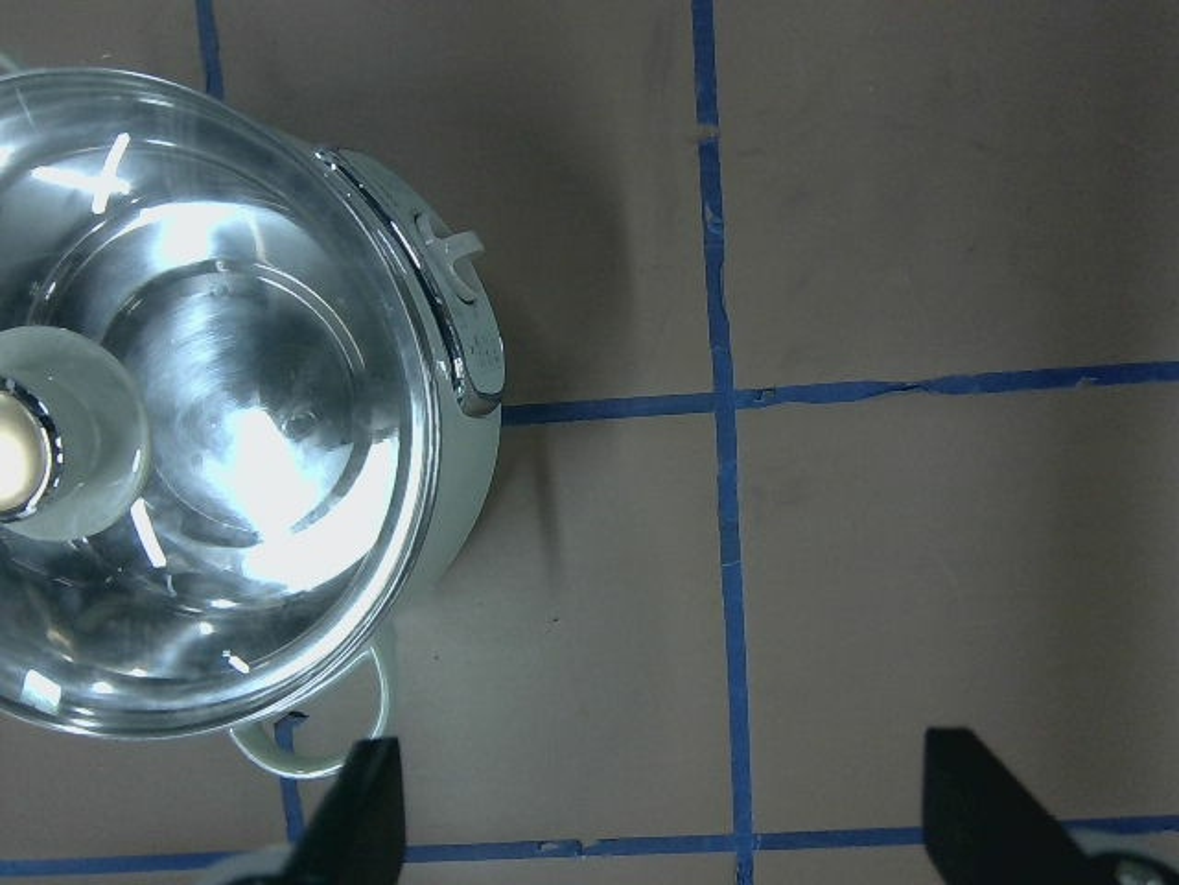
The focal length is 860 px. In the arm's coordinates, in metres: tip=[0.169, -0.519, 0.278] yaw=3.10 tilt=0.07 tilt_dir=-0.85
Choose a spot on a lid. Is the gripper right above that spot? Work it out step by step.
Lid: at (174, 235)
Going straight down, the gripper lands at: (645, 521)
Offset right in the image ≈ -0.196 m
Offset up in the image ≈ 0.137 m
Image right, in the arm's axes = (cos(yaw), sin(yaw)) = (cos(3.10), sin(3.10)) = (-0.999, 0.042)
Image up, in the arm's axes = (-sin(yaw), cos(yaw)) = (-0.042, -0.999)
Move = offset right * image right + offset up * image up = -0.196 * (-0.999, 0.042) + 0.137 * (-0.042, -0.999) = (0.190, -0.145) m
Goal = tip + move = (0.169, -0.519) + (0.190, -0.145) = (0.359, -0.664) m
Distance to move = sqrt(0.190^2 + (-0.145)^2) = 0.239 m
Lined up (within 0.02 m)? 0.239 >= 0.02, so no
